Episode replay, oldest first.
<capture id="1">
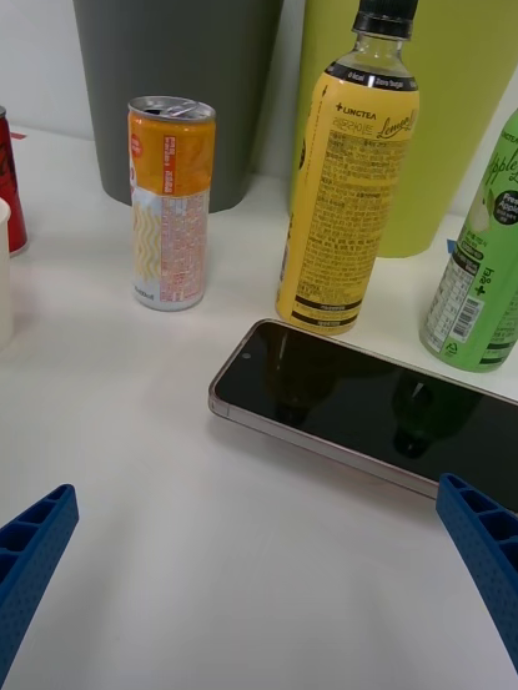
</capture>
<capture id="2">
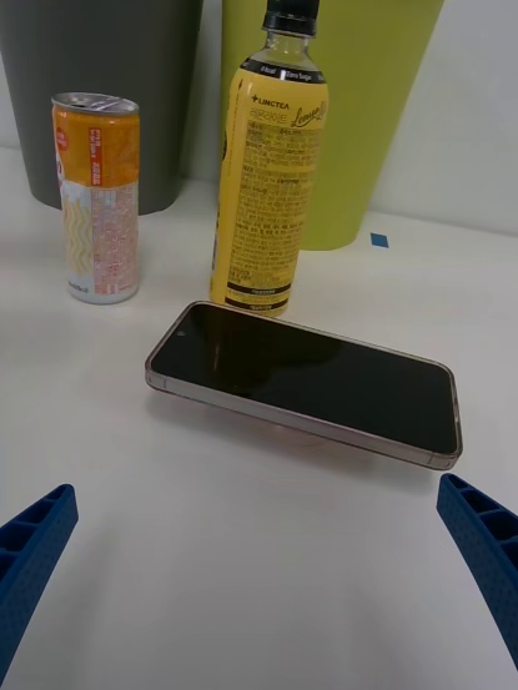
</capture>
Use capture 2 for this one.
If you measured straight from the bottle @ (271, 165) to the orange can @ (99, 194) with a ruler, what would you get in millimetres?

111 mm.

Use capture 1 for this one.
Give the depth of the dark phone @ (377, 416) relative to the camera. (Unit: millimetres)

242 mm.

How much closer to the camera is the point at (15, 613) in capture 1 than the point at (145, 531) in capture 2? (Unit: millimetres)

114 mm.

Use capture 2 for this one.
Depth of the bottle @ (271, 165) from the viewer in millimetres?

304 mm.

